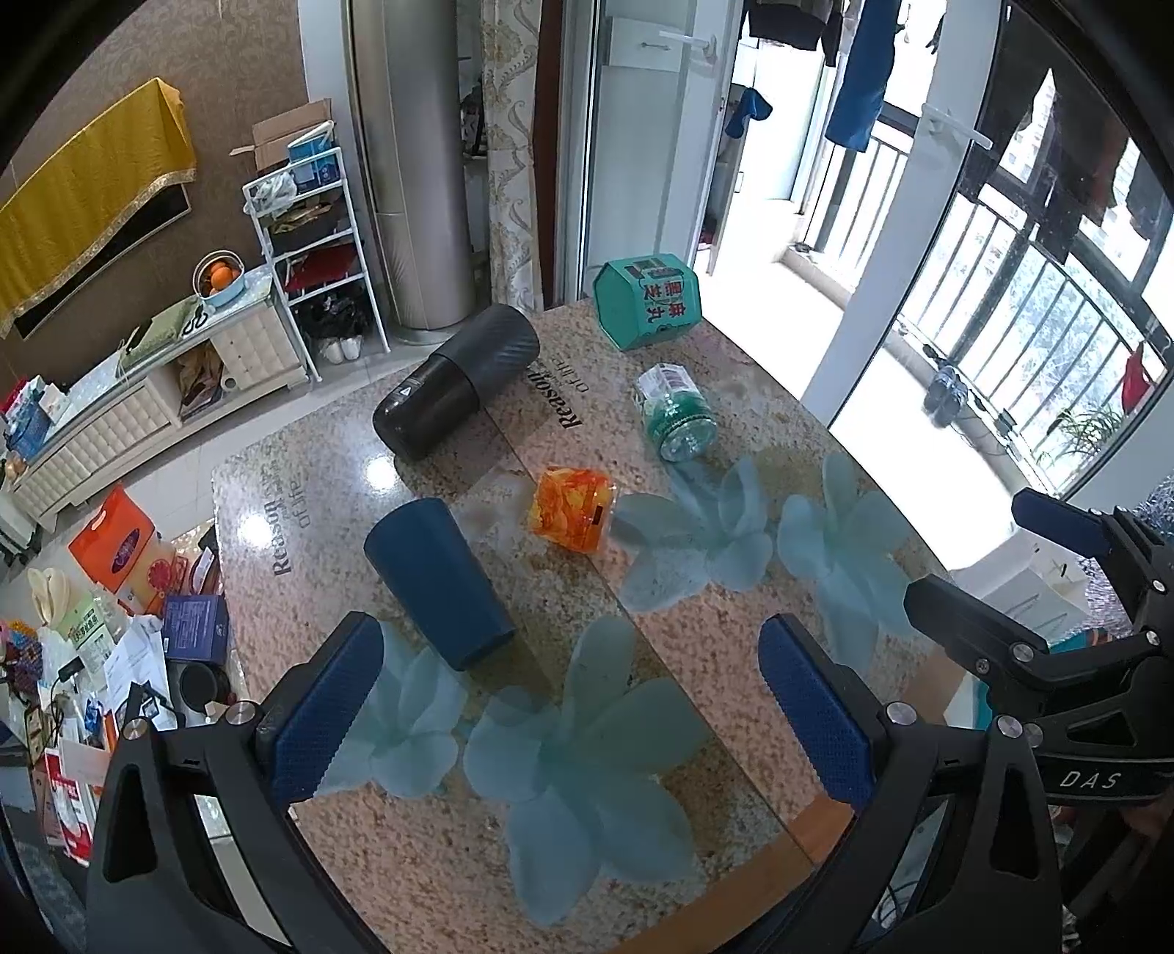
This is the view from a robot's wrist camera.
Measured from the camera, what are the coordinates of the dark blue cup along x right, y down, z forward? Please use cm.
[-9.3, 6.2, 28.7]

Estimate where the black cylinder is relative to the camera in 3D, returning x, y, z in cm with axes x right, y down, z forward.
[-10.8, -8.7, 38.4]

